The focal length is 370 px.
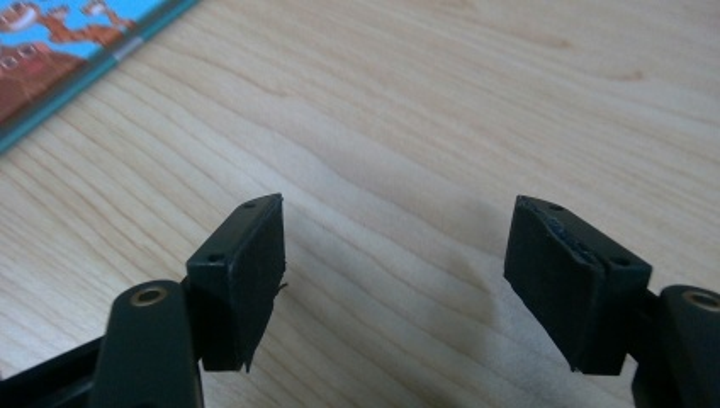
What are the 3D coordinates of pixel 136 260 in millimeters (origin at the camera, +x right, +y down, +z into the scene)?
(-69, 18, 113)

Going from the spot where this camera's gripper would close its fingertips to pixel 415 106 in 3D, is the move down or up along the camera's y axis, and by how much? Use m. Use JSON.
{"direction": "up", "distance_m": 0.045}

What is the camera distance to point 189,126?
0.14 metres

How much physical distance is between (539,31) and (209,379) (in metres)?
0.19

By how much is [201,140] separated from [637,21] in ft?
0.68

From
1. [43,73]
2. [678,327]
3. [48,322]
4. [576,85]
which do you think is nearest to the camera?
[678,327]

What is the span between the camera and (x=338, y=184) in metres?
0.13

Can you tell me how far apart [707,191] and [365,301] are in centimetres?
13.2

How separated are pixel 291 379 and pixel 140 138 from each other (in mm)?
99

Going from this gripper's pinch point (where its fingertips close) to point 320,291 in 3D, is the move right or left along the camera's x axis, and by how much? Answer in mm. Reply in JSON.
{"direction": "left", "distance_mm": 21}

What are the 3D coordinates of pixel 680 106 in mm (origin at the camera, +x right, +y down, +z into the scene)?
(133, -40, 152)

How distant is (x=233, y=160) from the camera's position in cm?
13.0

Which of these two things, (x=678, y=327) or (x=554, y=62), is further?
(x=554, y=62)

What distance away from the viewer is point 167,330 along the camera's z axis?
5.7 cm

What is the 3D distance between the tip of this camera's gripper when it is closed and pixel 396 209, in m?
0.01

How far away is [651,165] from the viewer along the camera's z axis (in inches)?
5.45

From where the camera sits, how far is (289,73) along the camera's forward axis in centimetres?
15.0

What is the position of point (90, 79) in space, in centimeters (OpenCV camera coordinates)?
(-10.3, -4.8, 14.1)

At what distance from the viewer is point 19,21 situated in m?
0.14

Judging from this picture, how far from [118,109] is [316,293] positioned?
10.3cm

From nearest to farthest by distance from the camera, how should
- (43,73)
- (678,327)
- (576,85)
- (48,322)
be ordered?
(678,327) → (48,322) → (43,73) → (576,85)

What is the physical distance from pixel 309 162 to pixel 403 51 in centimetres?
6.8

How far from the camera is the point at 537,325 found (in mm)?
110

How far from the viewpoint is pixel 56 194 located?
12.1 centimetres

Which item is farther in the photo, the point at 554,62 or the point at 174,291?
the point at 554,62

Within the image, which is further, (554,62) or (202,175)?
(554,62)

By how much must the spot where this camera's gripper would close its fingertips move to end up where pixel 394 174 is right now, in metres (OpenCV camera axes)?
(0.004, -0.017, 0.019)
